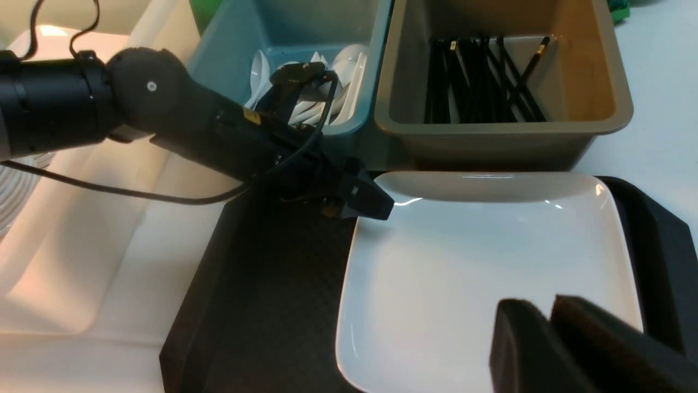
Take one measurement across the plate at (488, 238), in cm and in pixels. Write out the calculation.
Actual size ≈ 24.5 cm
Opposite edges: (344, 282), (633, 282)
Size in pixels = 633 - 344 = 289 px
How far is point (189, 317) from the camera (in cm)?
44.6
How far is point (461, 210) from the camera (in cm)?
49.7
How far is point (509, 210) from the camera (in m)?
0.487
